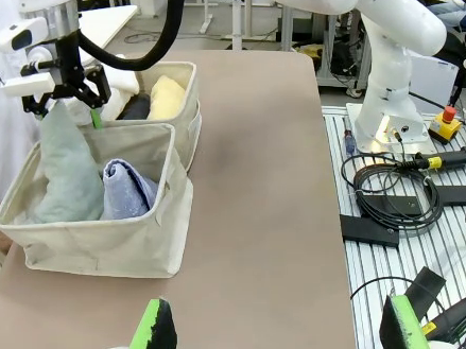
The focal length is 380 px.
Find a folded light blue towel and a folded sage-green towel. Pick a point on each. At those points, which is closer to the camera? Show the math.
Folded light blue towel: at (130, 186), depth ≈ 46.7 cm
Folded sage-green towel: at (68, 172), depth ≈ 55.7 cm
Comparison: 46.7 < 55.7
Closer to the camera: folded light blue towel
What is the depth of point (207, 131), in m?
0.830
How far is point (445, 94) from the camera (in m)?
2.233
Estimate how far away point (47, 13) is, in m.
0.409
